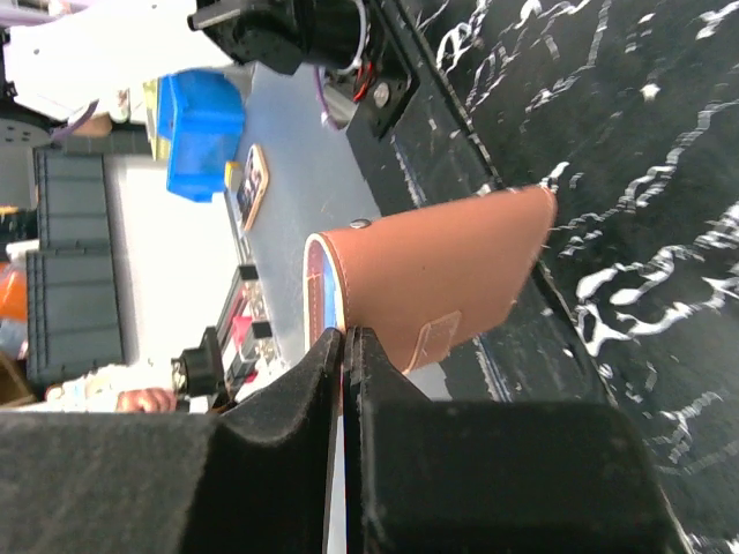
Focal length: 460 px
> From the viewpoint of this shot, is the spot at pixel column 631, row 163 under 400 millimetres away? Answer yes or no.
yes
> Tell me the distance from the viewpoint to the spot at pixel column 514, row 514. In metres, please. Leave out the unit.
0.029
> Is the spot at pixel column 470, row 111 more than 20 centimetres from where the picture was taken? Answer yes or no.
yes
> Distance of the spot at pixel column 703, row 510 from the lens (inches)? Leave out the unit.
8.1
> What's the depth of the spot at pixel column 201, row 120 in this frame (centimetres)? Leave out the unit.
73.2
